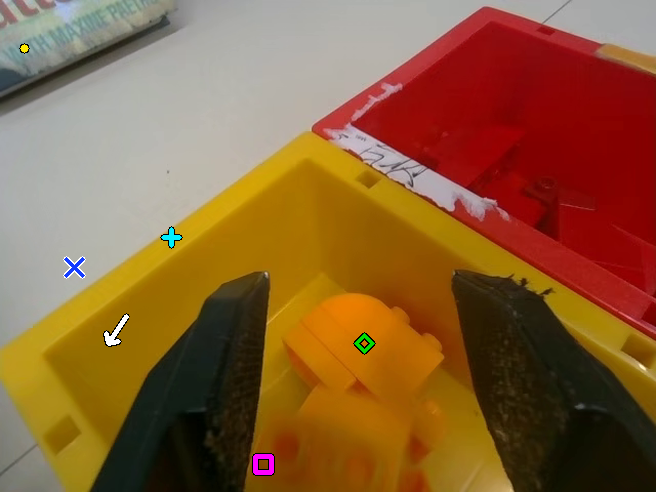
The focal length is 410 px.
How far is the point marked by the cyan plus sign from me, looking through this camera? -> ~12.3 cm.
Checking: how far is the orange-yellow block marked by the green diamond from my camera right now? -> ~14.2 cm.
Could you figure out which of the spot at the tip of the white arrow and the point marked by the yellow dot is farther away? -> The point marked by the yellow dot.
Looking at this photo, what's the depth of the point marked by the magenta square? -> ~11.9 cm.
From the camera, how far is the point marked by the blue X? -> ~21.6 cm.
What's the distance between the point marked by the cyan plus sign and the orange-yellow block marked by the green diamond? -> ~7.3 cm.
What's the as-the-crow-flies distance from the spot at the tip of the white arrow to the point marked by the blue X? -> ~12.3 cm.
